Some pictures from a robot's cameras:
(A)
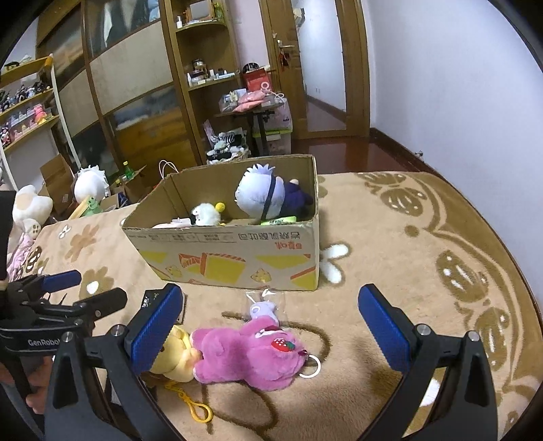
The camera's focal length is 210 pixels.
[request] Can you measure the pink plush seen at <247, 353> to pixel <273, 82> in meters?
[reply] 1.875
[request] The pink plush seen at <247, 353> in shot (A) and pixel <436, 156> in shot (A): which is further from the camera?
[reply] pixel <436, 156> in shot (A)
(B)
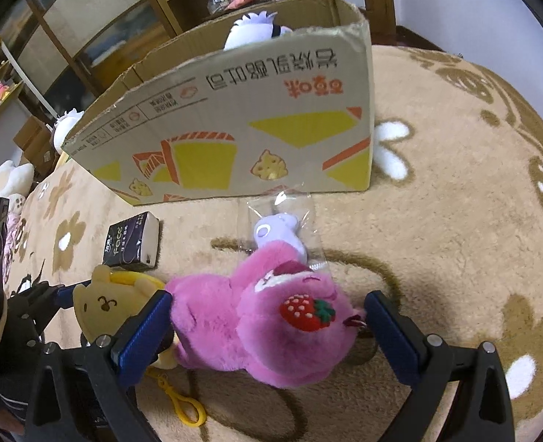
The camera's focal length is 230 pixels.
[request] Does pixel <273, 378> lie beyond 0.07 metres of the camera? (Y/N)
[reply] Y
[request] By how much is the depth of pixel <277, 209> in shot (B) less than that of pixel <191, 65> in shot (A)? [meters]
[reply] 0.880
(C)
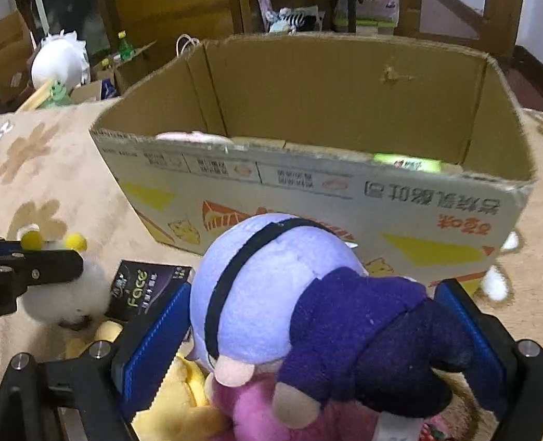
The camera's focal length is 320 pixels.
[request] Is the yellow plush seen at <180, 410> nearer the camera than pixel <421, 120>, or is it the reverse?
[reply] yellow plush seen at <180, 410>
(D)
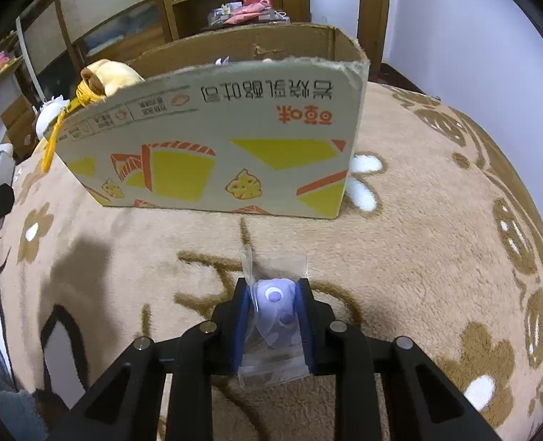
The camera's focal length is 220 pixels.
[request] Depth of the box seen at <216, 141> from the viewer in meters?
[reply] 0.107
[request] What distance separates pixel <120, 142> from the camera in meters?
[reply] 0.111
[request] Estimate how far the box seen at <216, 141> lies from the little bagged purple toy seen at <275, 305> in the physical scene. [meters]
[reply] 0.088
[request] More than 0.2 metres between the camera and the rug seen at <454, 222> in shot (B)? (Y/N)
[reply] N
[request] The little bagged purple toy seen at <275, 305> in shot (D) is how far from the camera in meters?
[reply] 0.104
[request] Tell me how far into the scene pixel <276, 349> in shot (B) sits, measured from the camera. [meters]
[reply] 0.072
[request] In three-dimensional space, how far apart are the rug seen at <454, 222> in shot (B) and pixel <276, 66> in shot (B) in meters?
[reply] 0.137
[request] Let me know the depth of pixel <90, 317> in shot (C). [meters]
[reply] 0.184
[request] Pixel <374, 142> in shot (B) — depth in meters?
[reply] 0.161
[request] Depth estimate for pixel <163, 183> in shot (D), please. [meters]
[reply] 0.144
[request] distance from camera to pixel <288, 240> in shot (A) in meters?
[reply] 0.186
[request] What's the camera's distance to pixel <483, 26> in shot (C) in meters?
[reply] 1.318
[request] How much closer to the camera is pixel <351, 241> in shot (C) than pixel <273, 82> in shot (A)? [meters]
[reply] 1.327
